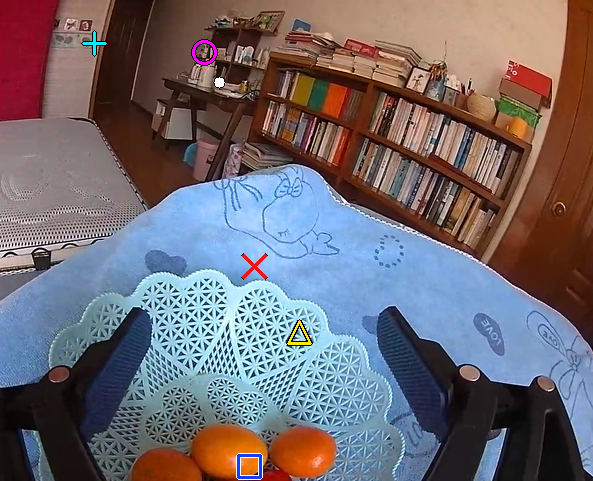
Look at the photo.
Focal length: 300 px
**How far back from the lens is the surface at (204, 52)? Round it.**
Maybe 242 centimeters.

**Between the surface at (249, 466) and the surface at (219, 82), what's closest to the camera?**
It's the surface at (249, 466).

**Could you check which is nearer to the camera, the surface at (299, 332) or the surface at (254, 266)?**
It looks like the surface at (299, 332) is nearer.

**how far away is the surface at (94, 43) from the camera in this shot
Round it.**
I'd say 226 centimeters.

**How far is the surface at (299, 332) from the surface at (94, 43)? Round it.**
Looks like 372 centimeters.

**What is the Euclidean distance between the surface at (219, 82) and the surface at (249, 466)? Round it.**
It comes to 265 centimeters.

